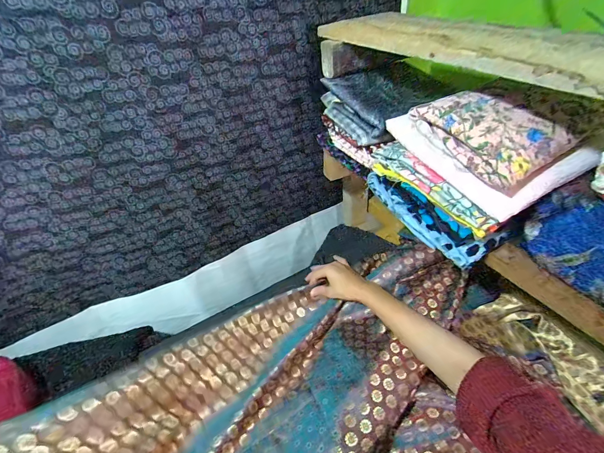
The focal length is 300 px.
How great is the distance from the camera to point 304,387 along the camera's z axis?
494mm

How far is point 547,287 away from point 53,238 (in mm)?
777

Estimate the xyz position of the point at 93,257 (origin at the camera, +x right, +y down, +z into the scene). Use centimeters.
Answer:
(-42.0, 6.3, 60.7)

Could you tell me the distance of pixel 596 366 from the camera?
43.4 cm

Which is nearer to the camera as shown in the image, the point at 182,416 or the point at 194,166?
the point at 182,416

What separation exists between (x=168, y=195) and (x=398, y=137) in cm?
44.9

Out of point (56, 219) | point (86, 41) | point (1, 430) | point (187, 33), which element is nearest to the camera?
point (1, 430)

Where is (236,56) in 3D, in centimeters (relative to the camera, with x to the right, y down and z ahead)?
(-11.8, -30.5, 53.8)

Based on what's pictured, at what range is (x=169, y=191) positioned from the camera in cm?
60.2

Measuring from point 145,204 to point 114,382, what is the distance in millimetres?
318

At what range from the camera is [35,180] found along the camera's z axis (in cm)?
49.2

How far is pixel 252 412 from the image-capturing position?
1.511ft

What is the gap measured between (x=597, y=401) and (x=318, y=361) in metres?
0.397

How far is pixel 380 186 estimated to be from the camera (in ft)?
1.554

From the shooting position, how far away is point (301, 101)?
64.4 cm

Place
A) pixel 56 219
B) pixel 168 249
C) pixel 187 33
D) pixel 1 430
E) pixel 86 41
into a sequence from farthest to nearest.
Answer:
1. pixel 168 249
2. pixel 56 219
3. pixel 187 33
4. pixel 86 41
5. pixel 1 430

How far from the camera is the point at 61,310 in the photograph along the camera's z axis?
642 mm

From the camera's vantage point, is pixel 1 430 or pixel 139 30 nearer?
pixel 1 430

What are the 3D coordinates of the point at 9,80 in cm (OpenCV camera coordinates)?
(-40.1, -20.0, 41.3)

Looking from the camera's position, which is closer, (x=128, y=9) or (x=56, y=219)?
(x=128, y=9)

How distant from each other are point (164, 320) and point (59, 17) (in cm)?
64.3

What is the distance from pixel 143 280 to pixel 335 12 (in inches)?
27.16

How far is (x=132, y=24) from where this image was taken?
43.9 centimetres
